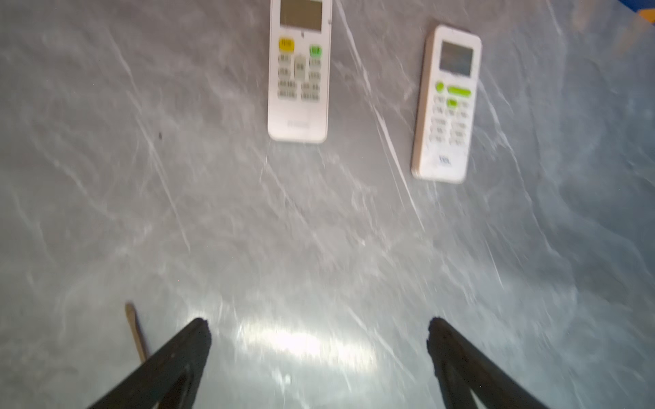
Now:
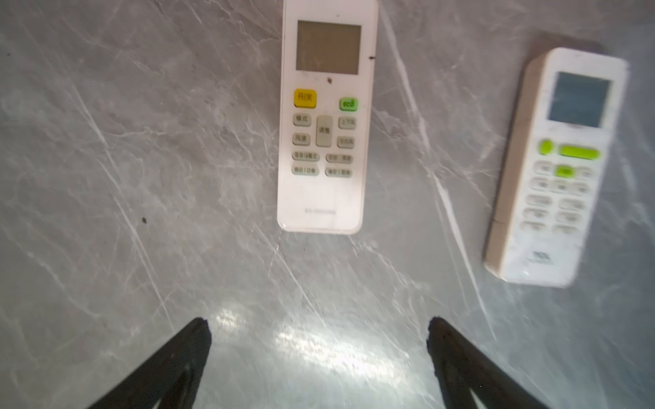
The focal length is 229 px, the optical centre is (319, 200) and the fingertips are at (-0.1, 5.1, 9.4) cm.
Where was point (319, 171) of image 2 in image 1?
[297, 96]
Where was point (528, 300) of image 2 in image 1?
[443, 200]
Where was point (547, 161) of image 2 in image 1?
[441, 95]
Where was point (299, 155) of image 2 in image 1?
[282, 84]
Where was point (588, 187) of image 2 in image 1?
[467, 114]
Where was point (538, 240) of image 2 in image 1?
[441, 148]
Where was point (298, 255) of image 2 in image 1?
[282, 166]
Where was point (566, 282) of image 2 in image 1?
[461, 179]
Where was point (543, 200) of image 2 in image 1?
[441, 121]
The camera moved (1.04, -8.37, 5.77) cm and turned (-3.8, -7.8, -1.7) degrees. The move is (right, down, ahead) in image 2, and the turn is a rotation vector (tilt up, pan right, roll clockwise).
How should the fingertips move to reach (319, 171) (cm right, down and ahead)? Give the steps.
In image 1: (297, 96)
Lens distortion: small, but non-square pixels can throw off triangulation
Depth by eye: about 14.2 cm
Right of the camera = (x - centre x) * depth / focal length = (319 - 319) * 14.2 / 229 = 0.0 cm
Down from the camera = (y - centre y) * depth / focal length = (171 - 200) * 14.2 / 229 = -1.8 cm
From the fingertips = (right, down, depth) - fingertips = (0.0, -1.8, 14.2) - (-0.1, 5.1, 9.4) = (0.1, -6.9, 4.8) cm
Between the fingers? no
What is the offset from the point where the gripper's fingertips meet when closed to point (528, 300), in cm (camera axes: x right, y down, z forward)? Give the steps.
In image 1: (443, 200)
Lens distortion: small
Without the rotation = (443, 200) rotated by (3.8, 7.8, 1.7) degrees = (487, 189)
Disparity in y = 189 - 300 = -111 px
Pixels from centre = 189 - 200 = -11 px
Depth = (focal length * move down - pixels from centre * move ahead) / disparity = (229 * (-8.37) - (-11) * 5.77) / (-111) = (-1916.73 - (-63.47)) / (-111) = -1853.26 / (-111) = 16.7 cm
Right of the camera: about 15.3 cm
Down from the camera: about 6.9 cm
From the fingertips = (right, down, depth) - fingertips = (15.3, 6.9, 16.7) - (-0.1, 5.1, 9.4) = (15.4, 1.8, 7.3) cm
Between the fingers? no
